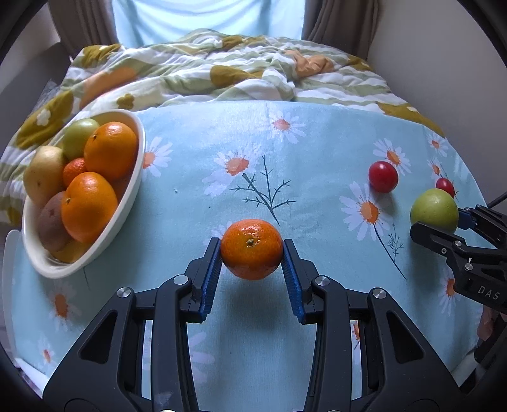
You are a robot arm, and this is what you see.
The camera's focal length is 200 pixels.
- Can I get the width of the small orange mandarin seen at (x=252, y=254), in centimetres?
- about 3.4 centimetres
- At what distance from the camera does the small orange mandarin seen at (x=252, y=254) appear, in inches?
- about 3.8 inches
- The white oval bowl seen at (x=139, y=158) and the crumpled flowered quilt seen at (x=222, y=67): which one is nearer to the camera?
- the white oval bowl
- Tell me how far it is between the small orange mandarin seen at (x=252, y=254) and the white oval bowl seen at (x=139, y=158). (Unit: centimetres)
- about 11.6 centimetres
